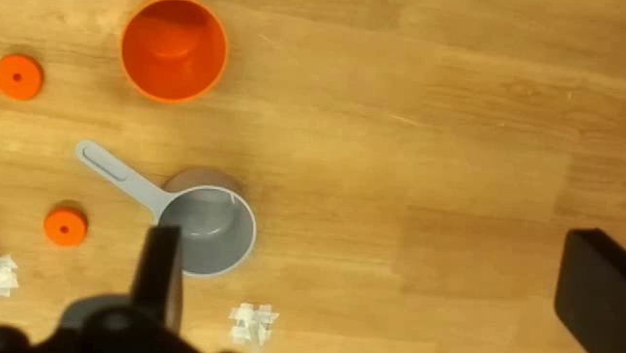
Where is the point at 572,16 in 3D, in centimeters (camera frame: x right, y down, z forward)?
(22.6, -14.1, 65.1)

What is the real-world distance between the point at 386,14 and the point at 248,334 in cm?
33.5

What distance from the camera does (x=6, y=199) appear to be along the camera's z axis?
0.594 meters

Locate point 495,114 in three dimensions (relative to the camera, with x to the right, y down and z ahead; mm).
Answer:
(165, -57, 671)

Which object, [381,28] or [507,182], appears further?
[507,182]

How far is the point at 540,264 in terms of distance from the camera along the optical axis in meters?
0.751

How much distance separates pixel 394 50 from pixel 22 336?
54.6cm

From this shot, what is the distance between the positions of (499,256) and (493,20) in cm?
24.1

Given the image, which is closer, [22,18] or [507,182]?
[22,18]

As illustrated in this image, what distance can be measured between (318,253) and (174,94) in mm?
241

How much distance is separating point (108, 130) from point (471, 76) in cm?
32.4

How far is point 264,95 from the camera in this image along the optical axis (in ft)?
2.006

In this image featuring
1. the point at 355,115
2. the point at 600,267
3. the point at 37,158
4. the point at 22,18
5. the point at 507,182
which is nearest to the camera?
the point at 600,267

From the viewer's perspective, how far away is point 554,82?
67.2cm

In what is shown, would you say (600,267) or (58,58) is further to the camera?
(58,58)

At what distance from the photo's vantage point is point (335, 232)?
0.683m

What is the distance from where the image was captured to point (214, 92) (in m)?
0.600

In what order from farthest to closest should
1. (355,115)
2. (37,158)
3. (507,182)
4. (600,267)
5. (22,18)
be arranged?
(507,182)
(355,115)
(37,158)
(22,18)
(600,267)

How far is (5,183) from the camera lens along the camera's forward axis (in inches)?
23.16

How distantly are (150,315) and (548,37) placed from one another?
1.984ft

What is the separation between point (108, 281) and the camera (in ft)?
2.127

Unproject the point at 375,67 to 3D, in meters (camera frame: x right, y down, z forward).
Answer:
(0.053, -0.095, 0.625)

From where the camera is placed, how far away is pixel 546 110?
682mm
